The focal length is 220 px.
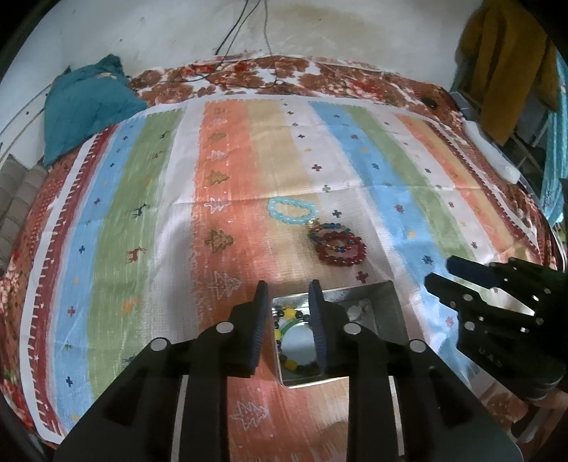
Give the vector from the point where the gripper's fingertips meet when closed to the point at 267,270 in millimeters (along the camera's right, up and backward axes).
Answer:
(-27, -13, -153)

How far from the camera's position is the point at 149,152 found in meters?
0.392

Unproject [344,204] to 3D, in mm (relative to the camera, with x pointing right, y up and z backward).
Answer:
(96, 51, -364)

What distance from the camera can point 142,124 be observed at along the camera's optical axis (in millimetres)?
454

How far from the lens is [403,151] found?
50.6 centimetres

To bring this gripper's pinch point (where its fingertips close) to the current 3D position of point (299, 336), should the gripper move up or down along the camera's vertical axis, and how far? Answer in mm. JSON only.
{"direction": "down", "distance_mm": 85}

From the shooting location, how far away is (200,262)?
0.898ft

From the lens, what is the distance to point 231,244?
0.297 m

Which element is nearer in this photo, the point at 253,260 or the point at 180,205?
the point at 253,260

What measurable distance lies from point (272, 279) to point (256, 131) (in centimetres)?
34.7

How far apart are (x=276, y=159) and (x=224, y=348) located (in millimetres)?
391

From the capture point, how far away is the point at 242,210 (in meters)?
0.334

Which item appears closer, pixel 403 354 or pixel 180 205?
pixel 403 354

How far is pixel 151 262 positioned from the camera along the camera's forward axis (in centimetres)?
26.5

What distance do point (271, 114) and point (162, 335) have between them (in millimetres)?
541

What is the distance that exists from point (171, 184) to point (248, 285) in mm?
234

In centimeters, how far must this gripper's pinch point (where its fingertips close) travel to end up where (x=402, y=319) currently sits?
15.2

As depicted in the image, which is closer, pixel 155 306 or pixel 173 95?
pixel 155 306

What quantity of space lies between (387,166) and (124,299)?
21.98 inches

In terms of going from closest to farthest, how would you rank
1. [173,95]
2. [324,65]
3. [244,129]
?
[244,129] < [173,95] < [324,65]

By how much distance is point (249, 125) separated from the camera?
46.8 centimetres

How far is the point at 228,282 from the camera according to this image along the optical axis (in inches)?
10.40

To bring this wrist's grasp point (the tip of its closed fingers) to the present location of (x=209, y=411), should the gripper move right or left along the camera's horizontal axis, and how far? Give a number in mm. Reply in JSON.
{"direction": "left", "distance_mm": 21}

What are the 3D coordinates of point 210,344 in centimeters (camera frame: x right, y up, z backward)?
(-2.8, -4.0, -6.9)

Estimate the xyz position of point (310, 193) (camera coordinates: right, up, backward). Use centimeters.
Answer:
(3.9, 7.2, -37.1)

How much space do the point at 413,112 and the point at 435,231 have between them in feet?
2.188

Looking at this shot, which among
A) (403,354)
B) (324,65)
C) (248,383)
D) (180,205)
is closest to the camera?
(403,354)
